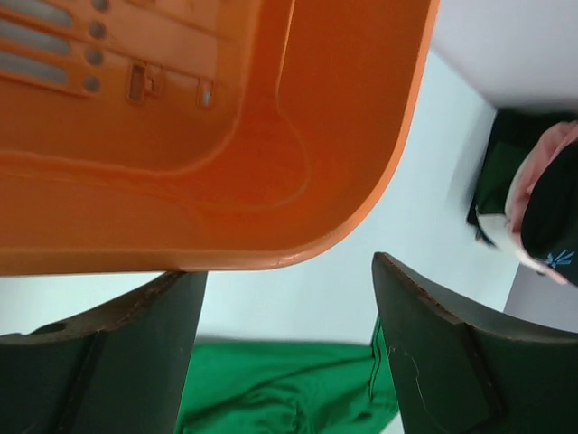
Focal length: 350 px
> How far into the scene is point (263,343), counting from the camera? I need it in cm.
Maybe 38 centimetres.
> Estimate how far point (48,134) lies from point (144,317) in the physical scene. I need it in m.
Looks like 0.16 metres.
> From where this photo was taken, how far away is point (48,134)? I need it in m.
Approximately 0.19 metres.
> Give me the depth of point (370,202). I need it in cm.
It's about 17 centimetres away.
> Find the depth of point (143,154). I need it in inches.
Looks like 9 inches.
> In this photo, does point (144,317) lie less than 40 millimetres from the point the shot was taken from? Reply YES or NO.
NO
